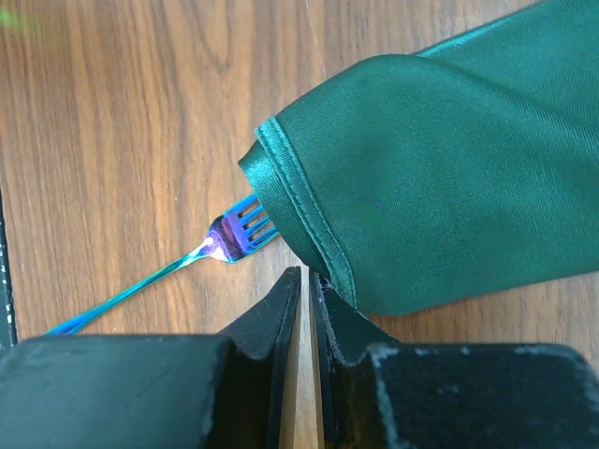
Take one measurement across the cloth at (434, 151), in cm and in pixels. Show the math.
True size ≈ 8.6 cm
Edges: (412, 54), (467, 295)
Size in pixels = √((467 - 412)² + (295 - 54)²) = 247 px
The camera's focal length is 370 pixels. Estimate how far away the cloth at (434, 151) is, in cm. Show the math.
Depth = focal length · true size / size in pixels = 370 · 8.6 / 247 = 12.9 cm
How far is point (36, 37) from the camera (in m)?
0.220
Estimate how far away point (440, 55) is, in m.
0.130
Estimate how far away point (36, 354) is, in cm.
3.3
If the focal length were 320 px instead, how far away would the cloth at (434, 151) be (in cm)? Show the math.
Depth = focal length · true size / size in pixels = 320 · 8.6 / 247 = 11.1 cm
